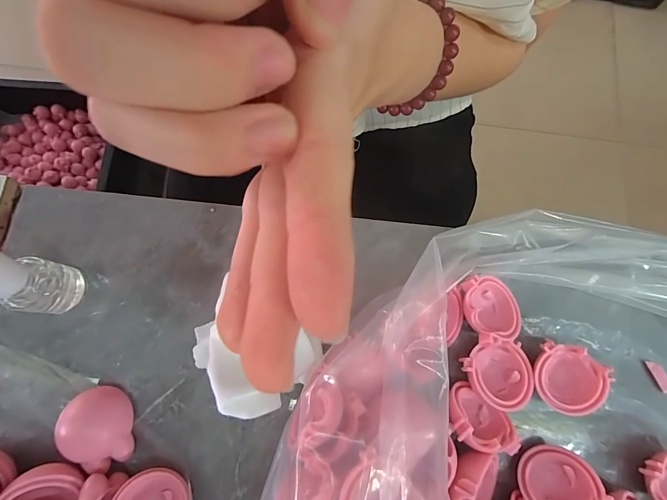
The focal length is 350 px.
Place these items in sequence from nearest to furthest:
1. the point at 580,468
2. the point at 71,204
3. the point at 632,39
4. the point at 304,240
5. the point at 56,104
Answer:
the point at 304,240 < the point at 580,468 < the point at 71,204 < the point at 56,104 < the point at 632,39

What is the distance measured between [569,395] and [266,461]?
0.138 m

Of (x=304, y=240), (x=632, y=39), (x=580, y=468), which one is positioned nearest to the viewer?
(x=304, y=240)

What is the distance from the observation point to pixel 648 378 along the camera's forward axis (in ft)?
0.547

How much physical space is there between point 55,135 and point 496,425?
3.506 feet

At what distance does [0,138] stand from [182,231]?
3.304 feet

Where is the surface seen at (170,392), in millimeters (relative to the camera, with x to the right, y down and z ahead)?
(-76, 66, 161)

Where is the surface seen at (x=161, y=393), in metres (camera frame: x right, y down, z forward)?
(-0.079, 0.066, 0.161)

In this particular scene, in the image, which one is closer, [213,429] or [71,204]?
[213,429]

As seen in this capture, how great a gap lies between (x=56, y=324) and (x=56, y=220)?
53mm

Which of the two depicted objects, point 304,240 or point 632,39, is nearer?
point 304,240

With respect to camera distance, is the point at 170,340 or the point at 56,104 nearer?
the point at 170,340

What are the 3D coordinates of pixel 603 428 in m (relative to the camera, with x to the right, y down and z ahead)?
(0.126, 0.083, 0.162)

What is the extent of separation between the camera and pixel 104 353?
164 millimetres

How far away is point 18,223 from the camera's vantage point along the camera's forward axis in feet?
0.585

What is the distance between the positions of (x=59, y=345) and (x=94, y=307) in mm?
22

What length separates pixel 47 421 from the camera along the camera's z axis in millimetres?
157

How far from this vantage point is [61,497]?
0.145 meters

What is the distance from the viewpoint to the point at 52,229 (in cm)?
17.7

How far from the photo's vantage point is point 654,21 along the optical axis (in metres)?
1.685

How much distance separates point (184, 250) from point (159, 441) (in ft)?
0.288

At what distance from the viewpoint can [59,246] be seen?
0.175m

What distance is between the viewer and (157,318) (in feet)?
0.554
